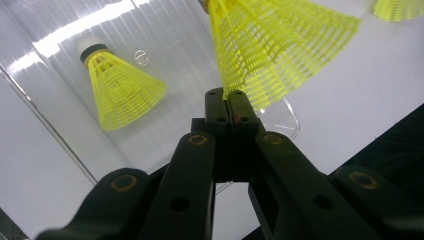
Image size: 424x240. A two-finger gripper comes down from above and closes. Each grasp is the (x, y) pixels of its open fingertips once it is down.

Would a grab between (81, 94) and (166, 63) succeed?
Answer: Yes

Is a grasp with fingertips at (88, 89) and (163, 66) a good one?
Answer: Yes

